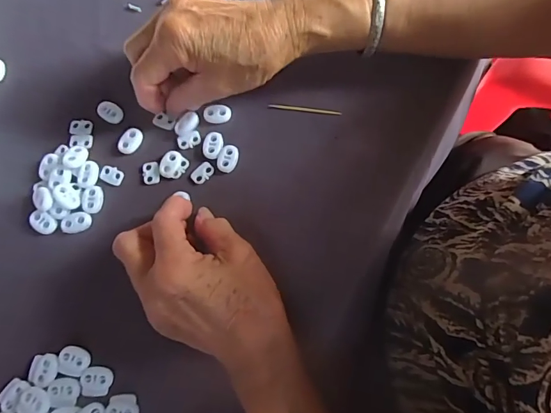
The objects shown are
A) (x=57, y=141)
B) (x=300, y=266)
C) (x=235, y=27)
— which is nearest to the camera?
(x=235, y=27)

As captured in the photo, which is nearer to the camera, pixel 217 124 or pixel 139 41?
pixel 139 41

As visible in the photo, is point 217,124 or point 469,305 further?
point 217,124

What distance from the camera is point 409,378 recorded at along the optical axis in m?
0.306

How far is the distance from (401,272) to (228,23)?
238 mm

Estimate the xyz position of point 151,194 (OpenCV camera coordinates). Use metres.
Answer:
(-0.098, -0.009, 0.329)

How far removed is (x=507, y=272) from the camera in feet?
0.812

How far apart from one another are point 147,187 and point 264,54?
0.466ft

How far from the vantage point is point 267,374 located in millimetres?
236

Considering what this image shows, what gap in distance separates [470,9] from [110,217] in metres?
0.308

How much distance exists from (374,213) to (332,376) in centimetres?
13.4

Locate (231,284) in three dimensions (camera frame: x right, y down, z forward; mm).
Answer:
(-27, 48, 249)

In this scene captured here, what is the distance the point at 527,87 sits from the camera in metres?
0.357

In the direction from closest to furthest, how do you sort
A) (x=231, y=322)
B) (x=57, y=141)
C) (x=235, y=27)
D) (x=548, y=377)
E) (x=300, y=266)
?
(x=548, y=377) < (x=231, y=322) < (x=235, y=27) < (x=300, y=266) < (x=57, y=141)

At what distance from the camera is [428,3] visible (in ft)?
0.875

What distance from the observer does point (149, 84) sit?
0.299 metres

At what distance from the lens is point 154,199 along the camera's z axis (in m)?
0.328

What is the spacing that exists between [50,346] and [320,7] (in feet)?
1.018

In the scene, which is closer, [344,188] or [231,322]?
[231,322]

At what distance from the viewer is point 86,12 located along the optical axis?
0.386 meters

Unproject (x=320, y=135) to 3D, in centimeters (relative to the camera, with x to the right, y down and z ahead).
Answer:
(3.8, -5.9, 32.6)

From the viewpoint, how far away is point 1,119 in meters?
0.361

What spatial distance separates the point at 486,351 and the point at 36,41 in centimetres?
44.8
